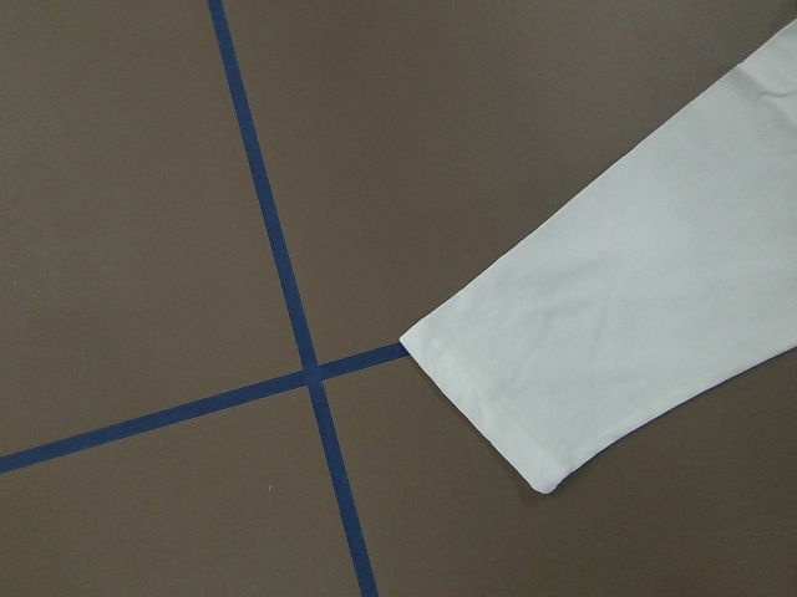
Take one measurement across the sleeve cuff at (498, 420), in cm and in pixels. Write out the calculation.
Actual size ≈ 12.8 cm
Edges: (412, 329), (557, 483)
Size in pixels = √((557 − 412)² + (483 − 329)²) = 212 px
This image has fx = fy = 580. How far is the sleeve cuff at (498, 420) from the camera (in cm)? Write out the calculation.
Distance = focal length × actual size / size in pixels = 580 × 12.8 / 212 = 35.0 cm
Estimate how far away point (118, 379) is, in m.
0.367
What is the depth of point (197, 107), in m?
0.397
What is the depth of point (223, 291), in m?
0.375
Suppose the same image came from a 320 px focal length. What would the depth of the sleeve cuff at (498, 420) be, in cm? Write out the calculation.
Distance = focal length × actual size / size in pixels = 320 × 12.8 / 212 = 19.3 cm
